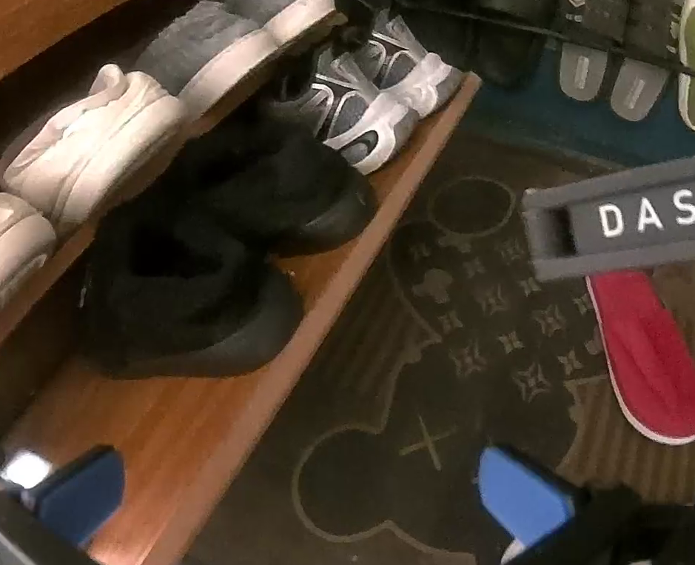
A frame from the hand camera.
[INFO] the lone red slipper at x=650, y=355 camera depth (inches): 21.1
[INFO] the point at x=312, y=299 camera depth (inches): 13.9
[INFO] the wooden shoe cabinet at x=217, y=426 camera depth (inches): 11.7
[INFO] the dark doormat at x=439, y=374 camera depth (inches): 22.6
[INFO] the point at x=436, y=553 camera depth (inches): 17.5
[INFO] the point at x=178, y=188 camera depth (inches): 15.2
